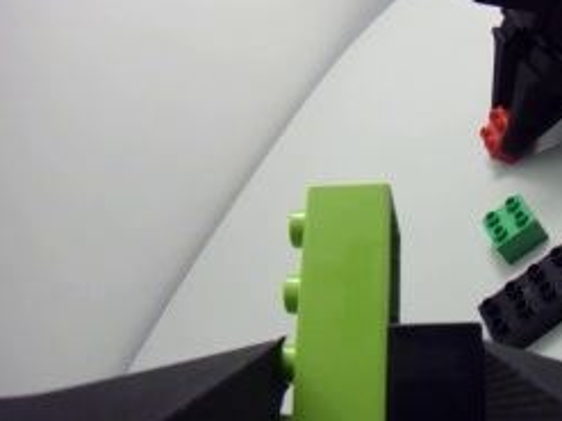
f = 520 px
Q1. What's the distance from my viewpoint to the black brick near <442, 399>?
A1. approx. 3.7 in

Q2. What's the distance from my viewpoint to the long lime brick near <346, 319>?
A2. approx. 4.1 in

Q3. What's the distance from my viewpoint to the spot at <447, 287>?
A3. approx. 13.0 in

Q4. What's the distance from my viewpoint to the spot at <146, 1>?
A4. approx. 28.8 in

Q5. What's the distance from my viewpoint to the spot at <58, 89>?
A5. approx. 26.4 in

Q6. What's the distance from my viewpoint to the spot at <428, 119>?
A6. approx. 19.6 in

